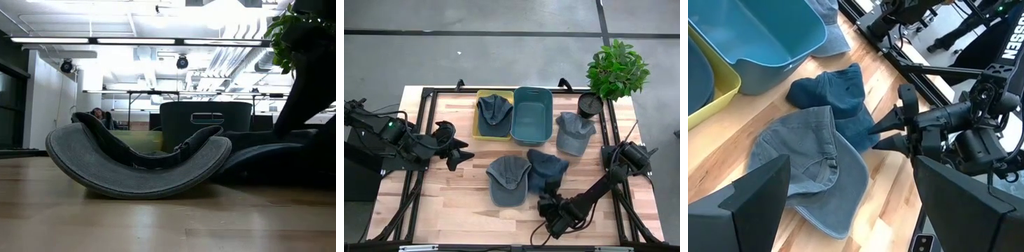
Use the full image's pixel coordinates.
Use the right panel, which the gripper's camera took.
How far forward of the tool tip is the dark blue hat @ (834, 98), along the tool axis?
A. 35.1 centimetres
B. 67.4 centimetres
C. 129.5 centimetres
A. 35.1 centimetres

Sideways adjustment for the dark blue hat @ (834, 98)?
Left 1.4 centimetres

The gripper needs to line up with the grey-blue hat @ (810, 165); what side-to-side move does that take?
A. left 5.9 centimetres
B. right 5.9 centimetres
A. left 5.9 centimetres

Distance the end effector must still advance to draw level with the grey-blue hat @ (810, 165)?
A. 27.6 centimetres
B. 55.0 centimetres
A. 27.6 centimetres

